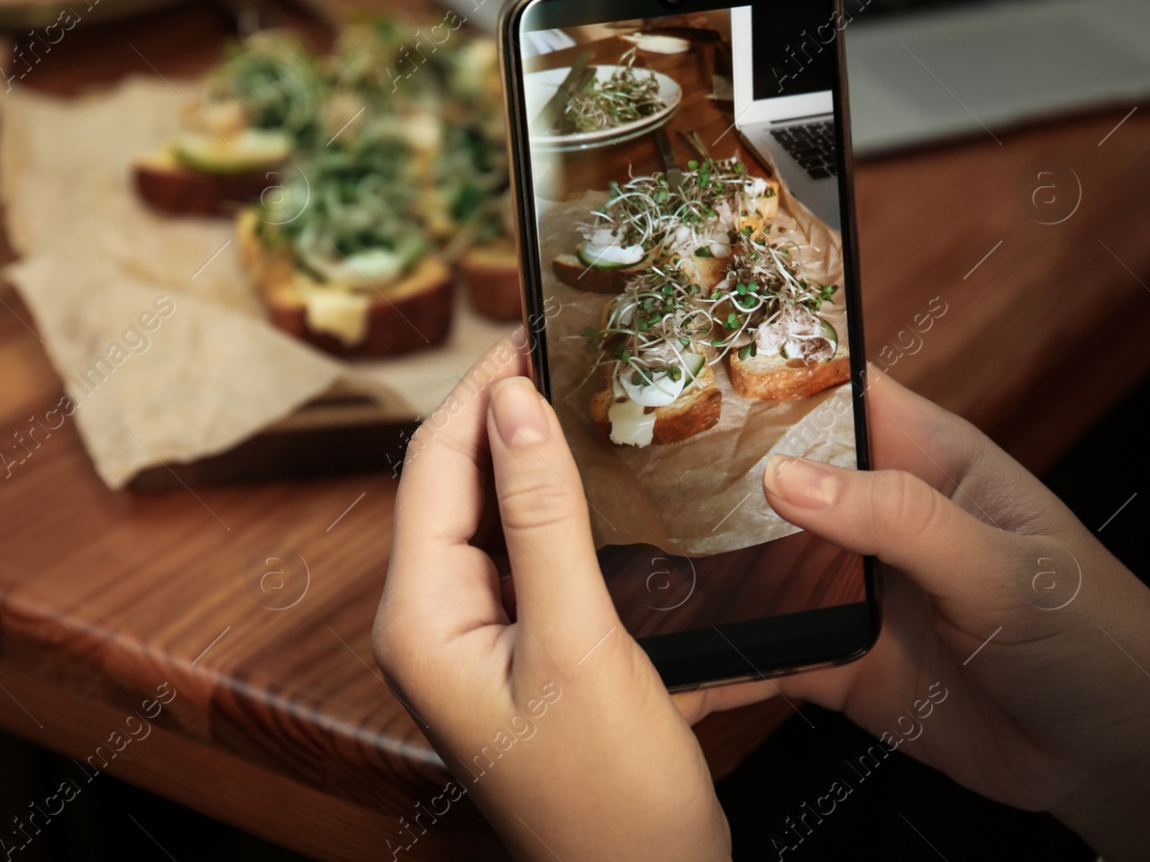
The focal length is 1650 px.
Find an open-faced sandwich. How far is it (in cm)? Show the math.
Pixel: (350, 252)
Edges: (313, 156), (390, 353)
Size in the image = √((390 − 313)² + (353 − 156)²) = 212 px
True size ≈ 6.8 cm
Depth = focal length × true size ÷ size in the image = 1650 × 6.8 ÷ 212 = 52.9 cm
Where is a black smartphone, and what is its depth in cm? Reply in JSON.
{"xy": [696, 293], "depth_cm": 39.2}
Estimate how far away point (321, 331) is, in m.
0.514
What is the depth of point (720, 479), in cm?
39.4
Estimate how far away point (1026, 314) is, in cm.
50.7
